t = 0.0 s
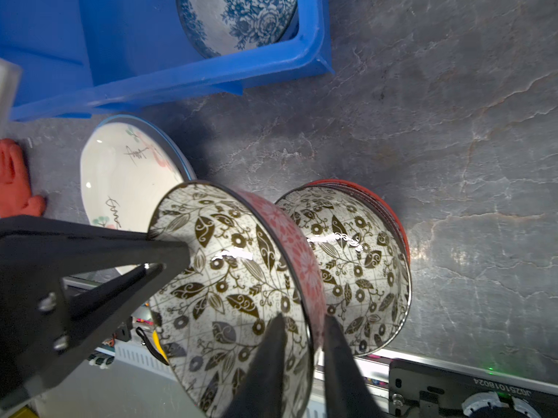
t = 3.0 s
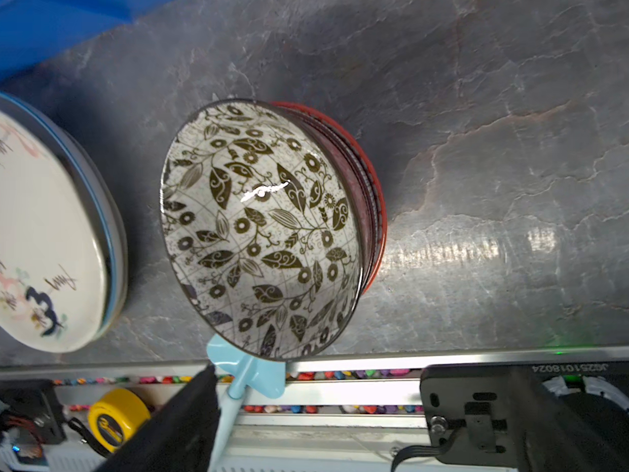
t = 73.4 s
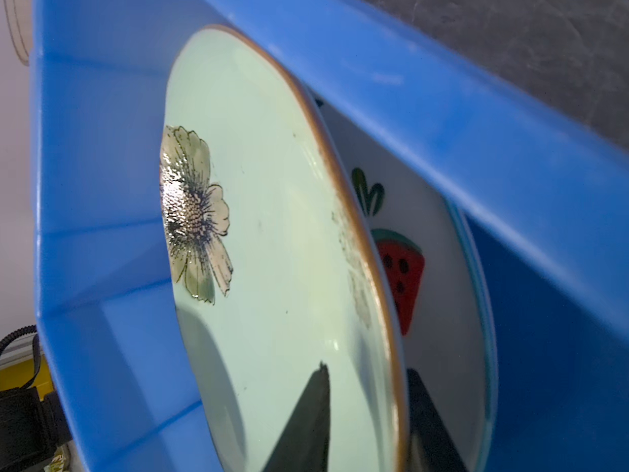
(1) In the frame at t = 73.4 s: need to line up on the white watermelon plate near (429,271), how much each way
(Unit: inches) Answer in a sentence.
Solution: The offset is 0.9 inches right and 0.6 inches up.
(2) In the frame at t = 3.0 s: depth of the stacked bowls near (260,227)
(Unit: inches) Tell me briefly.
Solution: 8.2 inches from the camera.
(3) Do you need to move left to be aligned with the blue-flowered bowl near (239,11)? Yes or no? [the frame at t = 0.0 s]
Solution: Yes.
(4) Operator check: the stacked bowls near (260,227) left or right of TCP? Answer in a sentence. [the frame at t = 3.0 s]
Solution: For the stacked bowls near (260,227), it's left.
